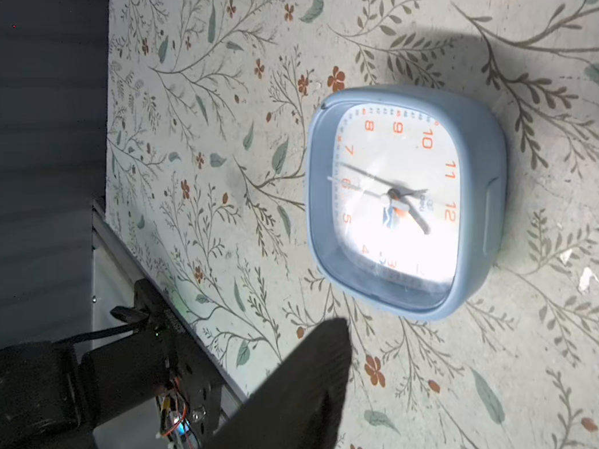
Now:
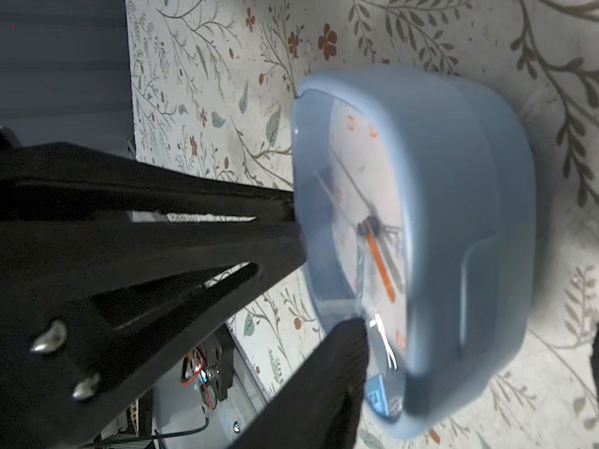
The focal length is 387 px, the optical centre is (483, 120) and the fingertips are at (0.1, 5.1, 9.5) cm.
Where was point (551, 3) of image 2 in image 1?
[506, 41]
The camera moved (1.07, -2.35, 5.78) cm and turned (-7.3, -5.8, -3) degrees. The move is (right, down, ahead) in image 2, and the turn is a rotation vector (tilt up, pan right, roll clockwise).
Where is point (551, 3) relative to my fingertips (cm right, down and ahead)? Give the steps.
Same point in image 1: (506, 41)
Lens distortion: small
Without the rotation = (506, 41) rotated by (7.3, 5.8, 3) degrees = (553, -11)
Disparity in y = -11 - 3 = -14 px
Pixels from centre = -11 - 120 = -131 px
Depth = (focal length × move down - pixels from centre × move ahead) / disparity = (387 × (-2.35) - (-131) × 5.78) / (-14) = (-909.45 - (-757.18)) / (-14) = -152.27 / (-14) = 10.9 cm
Right of the camera ≈ 1.9 cm
Down from the camera ≈ -3.1 cm
From the fingertips = (right, down, depth) - fingertips = (1.9, -3.1, 10.9) - (0.1, 5.1, 9.5) = (1.8, -8.2, 1.4) cm
Between the fingers? no
